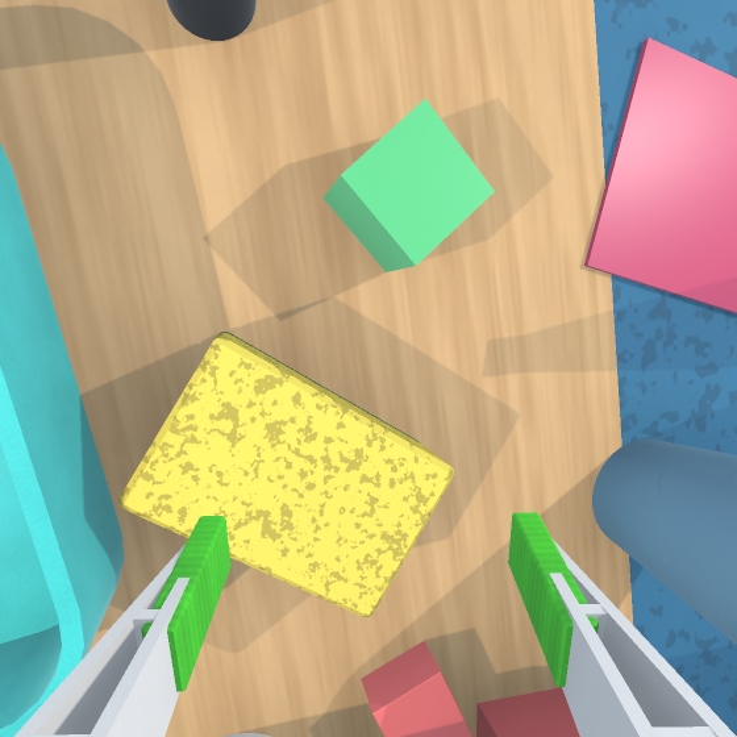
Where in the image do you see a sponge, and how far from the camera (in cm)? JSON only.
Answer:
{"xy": [290, 477], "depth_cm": 16.5}

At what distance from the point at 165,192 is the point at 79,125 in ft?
0.107

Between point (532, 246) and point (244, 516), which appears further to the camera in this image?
point (532, 246)

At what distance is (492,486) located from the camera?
22.7 cm

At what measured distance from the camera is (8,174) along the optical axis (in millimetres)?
167

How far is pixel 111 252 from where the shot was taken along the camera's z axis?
18.1 centimetres

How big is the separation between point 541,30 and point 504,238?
0.267 feet

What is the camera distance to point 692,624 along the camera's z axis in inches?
10.33

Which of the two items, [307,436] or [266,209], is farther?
[266,209]

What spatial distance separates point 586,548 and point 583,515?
16 mm

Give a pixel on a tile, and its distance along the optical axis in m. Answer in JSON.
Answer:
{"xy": [674, 182], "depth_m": 0.227}

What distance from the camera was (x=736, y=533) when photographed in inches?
6.50

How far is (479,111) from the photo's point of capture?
20.6 cm

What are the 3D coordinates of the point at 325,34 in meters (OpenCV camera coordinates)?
(-0.015, -0.119, 0.189)

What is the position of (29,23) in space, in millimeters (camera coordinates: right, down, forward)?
(-108, -110, 168)

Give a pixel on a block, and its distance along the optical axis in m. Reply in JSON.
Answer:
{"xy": [408, 191], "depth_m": 0.166}

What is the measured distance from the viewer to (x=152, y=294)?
0.186 meters

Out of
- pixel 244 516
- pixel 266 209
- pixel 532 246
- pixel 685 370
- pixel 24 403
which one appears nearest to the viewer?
pixel 24 403

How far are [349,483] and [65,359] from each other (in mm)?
104

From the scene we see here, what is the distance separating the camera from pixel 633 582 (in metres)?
0.251
